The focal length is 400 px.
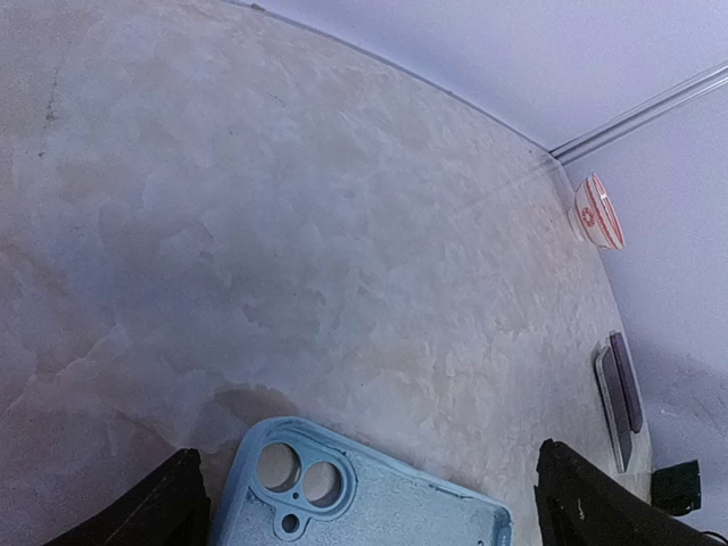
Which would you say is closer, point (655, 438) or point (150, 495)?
point (150, 495)

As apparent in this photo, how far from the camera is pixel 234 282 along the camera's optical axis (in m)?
0.130

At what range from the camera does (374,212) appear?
0.198 meters

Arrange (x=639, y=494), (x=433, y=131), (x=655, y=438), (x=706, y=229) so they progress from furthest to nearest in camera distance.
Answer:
(x=655, y=438) > (x=706, y=229) > (x=639, y=494) > (x=433, y=131)

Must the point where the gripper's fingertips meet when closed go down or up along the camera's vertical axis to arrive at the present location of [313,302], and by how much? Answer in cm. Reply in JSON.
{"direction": "up", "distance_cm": 4.0}

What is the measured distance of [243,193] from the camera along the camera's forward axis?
0.145 metres

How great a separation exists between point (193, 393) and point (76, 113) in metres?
0.102

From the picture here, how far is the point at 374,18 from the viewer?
27.1 centimetres

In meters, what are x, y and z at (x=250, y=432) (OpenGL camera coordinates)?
(-0.035, -0.048, -0.112)

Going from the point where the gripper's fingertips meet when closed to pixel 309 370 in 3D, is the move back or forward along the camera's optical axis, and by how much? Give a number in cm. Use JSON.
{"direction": "forward", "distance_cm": 4.5}

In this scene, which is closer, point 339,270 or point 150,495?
point 150,495

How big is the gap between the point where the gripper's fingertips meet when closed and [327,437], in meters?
0.035

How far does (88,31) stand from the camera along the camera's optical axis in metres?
0.113

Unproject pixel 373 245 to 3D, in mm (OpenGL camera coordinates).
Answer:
(4, 13, -188)

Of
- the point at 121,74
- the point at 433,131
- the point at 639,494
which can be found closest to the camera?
the point at 121,74

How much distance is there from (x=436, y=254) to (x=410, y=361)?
7.1cm

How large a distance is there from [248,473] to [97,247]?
0.263 feet

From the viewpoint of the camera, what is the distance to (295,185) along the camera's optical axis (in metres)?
0.166

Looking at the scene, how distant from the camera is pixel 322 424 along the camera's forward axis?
13.4 centimetres

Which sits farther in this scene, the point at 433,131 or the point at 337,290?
the point at 433,131

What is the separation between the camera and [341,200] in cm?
18.4

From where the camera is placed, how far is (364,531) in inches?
4.95

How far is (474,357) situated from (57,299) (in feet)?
0.650

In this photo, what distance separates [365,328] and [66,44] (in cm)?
16.9

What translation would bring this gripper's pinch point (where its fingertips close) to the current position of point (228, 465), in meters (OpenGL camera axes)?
(-0.042, -0.006, -0.011)

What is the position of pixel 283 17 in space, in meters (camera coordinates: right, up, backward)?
(-0.054, 0.168, -0.224)

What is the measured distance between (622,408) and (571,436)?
0.624 ft
